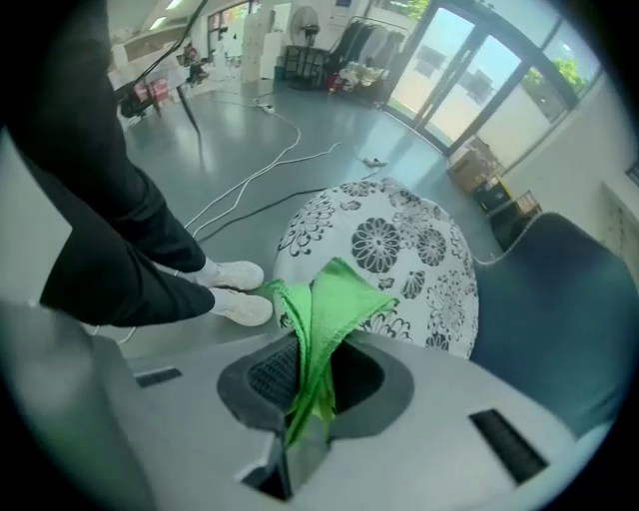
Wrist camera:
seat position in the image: (399, 255)
